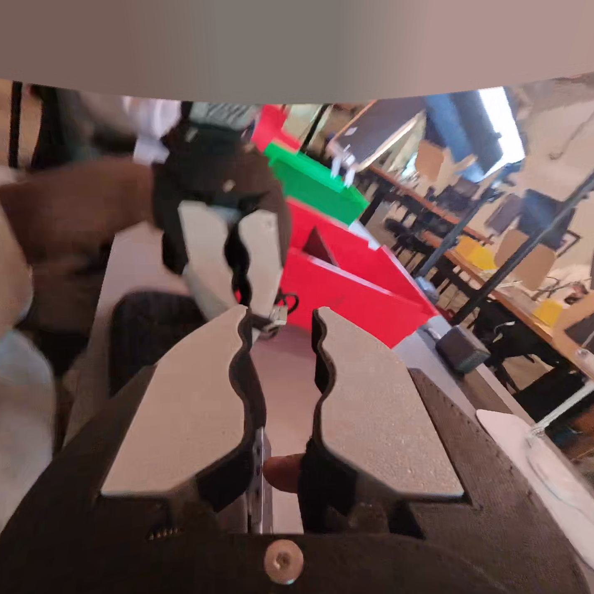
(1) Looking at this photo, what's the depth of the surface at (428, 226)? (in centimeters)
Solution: 267.7 cm
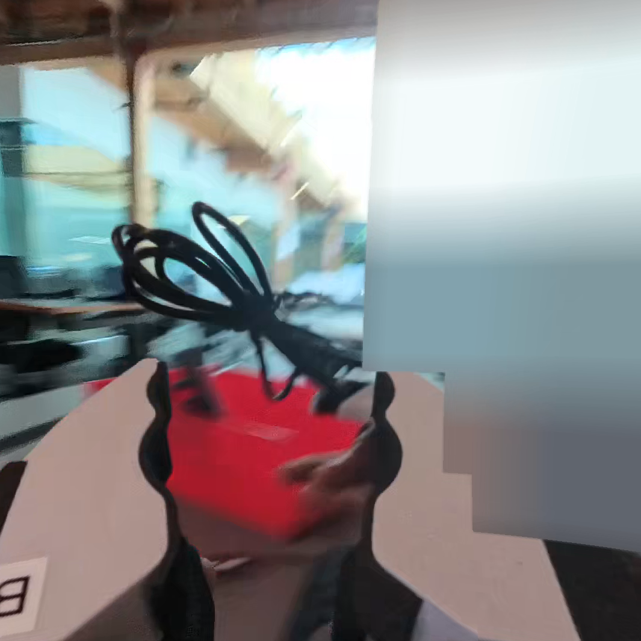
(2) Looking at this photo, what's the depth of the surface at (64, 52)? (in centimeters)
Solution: 496.4 cm
